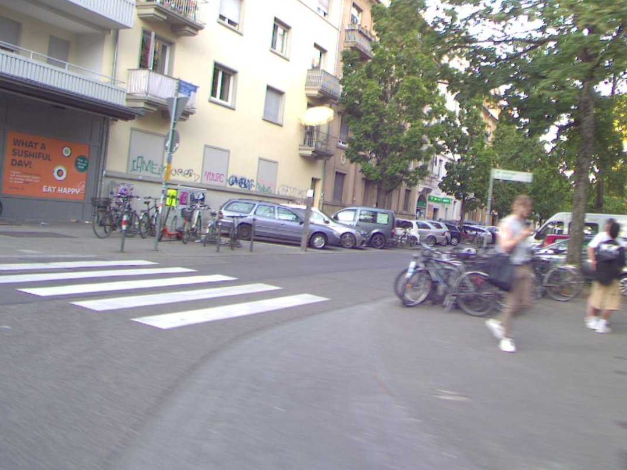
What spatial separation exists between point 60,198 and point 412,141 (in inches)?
607

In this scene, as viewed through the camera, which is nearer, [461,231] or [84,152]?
[84,152]

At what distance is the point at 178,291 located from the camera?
29.4 feet

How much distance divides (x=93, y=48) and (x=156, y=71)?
4.74 meters

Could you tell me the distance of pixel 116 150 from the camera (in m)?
20.7

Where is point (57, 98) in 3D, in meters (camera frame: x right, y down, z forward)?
(-6.91, -3.62, 16.44)

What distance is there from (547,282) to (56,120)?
15.0 metres

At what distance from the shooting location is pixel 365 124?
91.7 feet

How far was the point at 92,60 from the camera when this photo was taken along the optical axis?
19994 millimetres

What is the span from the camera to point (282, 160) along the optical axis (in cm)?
2977

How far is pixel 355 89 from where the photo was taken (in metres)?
27.6

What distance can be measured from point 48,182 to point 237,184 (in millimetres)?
9500

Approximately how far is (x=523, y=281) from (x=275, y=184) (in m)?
23.3

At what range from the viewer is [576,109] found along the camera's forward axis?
15126 mm

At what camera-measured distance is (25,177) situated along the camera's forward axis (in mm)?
17823

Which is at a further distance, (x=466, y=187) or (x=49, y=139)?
(x=466, y=187)

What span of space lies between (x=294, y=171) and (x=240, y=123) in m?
5.35

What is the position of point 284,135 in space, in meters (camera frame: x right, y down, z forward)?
(-1.40, -4.97, 29.76)

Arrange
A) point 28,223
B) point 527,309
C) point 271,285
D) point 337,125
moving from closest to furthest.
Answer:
point 527,309 → point 271,285 → point 28,223 → point 337,125

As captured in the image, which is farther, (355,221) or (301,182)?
(301,182)

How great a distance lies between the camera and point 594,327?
8.73 meters

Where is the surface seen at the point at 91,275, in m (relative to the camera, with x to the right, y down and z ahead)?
(-3.50, 0.61, 9.65)

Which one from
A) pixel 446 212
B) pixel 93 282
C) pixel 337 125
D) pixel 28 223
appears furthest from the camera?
pixel 446 212
